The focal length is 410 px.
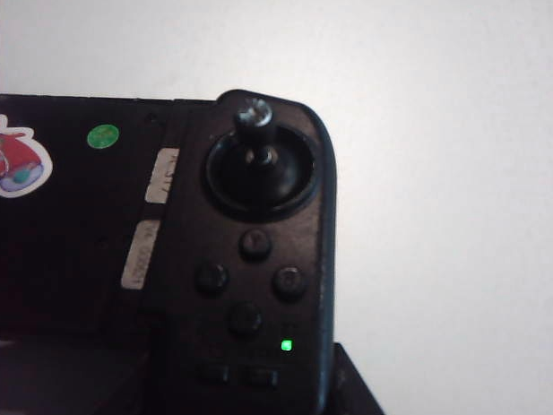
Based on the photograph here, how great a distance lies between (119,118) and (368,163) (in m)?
0.09

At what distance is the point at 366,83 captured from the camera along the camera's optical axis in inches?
7.09

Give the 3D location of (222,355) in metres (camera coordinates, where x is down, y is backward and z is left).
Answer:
(0.031, -0.086, 0.011)

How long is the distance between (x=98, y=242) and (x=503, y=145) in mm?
150

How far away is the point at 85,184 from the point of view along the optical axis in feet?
0.40

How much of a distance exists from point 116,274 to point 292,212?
51mm

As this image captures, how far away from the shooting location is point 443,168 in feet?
0.52

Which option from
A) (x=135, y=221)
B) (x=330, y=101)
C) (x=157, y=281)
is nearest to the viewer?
(x=157, y=281)

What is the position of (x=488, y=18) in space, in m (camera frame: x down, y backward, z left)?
(-0.090, -0.192, -0.101)

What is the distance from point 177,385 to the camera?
0.08 metres

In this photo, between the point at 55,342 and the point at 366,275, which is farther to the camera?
the point at 366,275

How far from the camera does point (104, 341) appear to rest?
4.01 inches

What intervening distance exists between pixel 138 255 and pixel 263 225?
38mm

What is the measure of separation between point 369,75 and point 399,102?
2.0 centimetres

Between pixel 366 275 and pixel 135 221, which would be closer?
pixel 135 221

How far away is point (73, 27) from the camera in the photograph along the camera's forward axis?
21.0cm

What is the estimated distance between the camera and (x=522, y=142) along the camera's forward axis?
16.0 centimetres

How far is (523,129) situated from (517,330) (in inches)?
3.21

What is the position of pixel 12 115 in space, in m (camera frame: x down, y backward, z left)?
(-0.031, -0.139, 0.088)

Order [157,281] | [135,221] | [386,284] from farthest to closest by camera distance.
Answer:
[386,284] > [135,221] > [157,281]

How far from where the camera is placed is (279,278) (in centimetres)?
9.0

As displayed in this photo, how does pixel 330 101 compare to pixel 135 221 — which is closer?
pixel 135 221

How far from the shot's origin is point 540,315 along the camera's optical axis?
5.11 inches
